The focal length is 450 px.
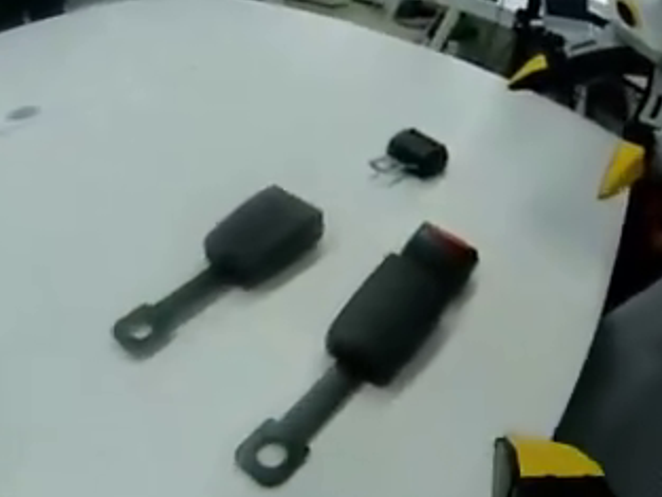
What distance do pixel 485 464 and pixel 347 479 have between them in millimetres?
80

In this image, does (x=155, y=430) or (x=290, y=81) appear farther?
(x=290, y=81)

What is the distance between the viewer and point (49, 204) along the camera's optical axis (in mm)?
316

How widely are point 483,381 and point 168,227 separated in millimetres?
247

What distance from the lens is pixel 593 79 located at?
349mm

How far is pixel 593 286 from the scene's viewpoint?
1.148 feet

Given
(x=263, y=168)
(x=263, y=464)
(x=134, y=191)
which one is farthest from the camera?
(x=263, y=168)

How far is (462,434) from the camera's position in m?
0.234

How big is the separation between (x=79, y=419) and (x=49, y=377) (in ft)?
0.113

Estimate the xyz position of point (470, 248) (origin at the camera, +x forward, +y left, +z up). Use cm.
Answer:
(30.6, -9.9, -0.1)

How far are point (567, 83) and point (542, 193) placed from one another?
12.9 centimetres

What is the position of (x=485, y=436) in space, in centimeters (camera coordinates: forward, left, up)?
(23.5, -9.4, -10.7)

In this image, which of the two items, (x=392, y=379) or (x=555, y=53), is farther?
(x=555, y=53)

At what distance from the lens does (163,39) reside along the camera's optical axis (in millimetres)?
673

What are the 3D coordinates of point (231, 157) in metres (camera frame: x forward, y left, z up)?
(0.404, 0.091, 0.085)

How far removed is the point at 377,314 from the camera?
0.253m

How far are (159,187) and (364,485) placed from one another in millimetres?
281

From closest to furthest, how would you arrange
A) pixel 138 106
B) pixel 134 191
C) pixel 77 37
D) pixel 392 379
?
1. pixel 392 379
2. pixel 134 191
3. pixel 138 106
4. pixel 77 37

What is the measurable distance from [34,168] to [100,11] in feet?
2.378

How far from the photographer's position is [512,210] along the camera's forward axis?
1.361 feet

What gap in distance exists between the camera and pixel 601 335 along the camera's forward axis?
0.313 metres

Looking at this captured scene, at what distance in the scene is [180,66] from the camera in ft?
1.888

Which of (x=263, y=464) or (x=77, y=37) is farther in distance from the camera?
(x=77, y=37)
